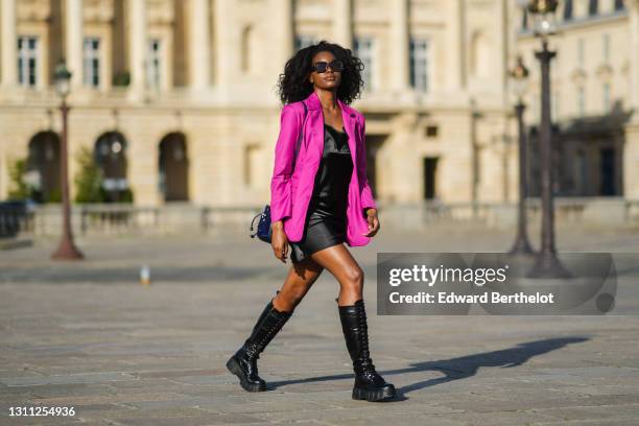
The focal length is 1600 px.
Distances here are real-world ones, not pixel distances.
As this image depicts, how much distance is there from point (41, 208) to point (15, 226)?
1.08 meters

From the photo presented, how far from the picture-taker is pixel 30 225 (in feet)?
167

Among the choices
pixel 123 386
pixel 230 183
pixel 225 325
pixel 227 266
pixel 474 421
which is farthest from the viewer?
pixel 230 183

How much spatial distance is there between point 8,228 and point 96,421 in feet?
137

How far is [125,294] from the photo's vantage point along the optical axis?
2391 cm

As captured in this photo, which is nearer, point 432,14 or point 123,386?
point 123,386

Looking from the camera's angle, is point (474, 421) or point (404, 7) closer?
point (474, 421)

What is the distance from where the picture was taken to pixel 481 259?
1703cm

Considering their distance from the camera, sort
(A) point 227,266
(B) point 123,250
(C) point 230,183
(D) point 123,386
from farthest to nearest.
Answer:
(C) point 230,183 > (B) point 123,250 > (A) point 227,266 > (D) point 123,386

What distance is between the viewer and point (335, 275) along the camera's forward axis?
1050 centimetres

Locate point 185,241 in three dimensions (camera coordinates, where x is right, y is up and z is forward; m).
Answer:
(-4.31, -0.92, 51.25)

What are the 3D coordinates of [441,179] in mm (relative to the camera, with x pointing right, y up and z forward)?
(5977, 1668, 78438)

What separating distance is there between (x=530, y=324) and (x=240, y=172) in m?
57.7

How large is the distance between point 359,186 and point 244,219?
151ft

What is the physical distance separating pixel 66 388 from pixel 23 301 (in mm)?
11168

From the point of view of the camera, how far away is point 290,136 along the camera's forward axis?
1056 centimetres

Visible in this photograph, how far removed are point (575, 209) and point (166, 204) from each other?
2162 centimetres

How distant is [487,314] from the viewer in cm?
1877

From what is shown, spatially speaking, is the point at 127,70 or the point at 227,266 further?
the point at 127,70

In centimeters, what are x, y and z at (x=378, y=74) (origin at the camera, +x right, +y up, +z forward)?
(285, 668, 7706)

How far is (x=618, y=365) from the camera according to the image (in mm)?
12672

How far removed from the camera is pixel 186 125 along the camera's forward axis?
7400 centimetres

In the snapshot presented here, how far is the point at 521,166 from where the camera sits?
36.8 metres
